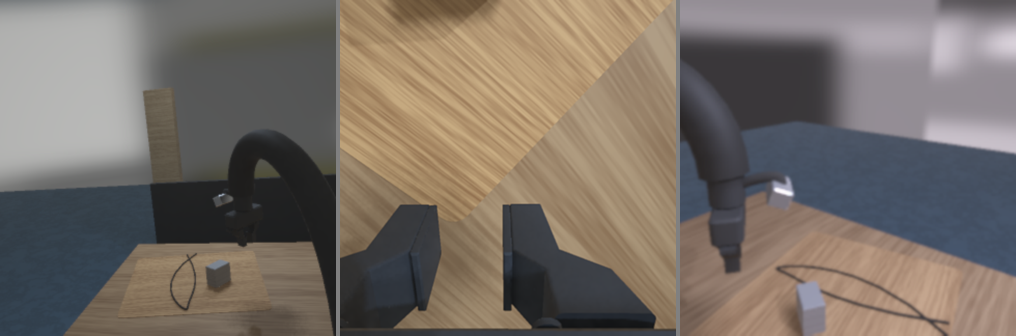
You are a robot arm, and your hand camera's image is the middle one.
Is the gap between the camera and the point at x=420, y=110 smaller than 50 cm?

yep

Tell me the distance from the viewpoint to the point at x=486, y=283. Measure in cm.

approximately 28.1 cm

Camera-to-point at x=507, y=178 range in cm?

approximately 24.3 cm

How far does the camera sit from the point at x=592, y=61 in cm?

approximately 21.2 cm

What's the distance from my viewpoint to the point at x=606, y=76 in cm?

approximately 21.8 cm

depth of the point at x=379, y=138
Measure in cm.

approximately 22.3 cm

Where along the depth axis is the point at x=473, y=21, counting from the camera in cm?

approximately 19.9 cm

